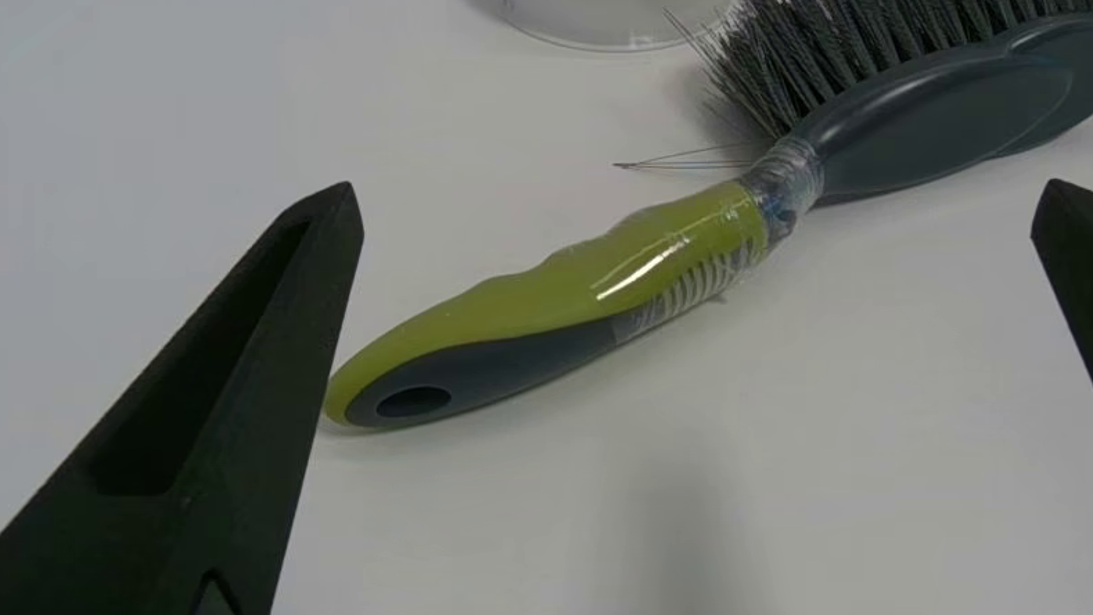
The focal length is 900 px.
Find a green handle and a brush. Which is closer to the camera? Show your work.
Green handle: pixel (539, 319), depth ≈ 20.7 cm
Brush: pixel (921, 53), depth ≈ 27.4 cm
Depths: 20.7 < 27.4
Closer: green handle
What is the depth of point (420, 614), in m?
0.181
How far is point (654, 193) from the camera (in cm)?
28.1
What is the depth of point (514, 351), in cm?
20.5
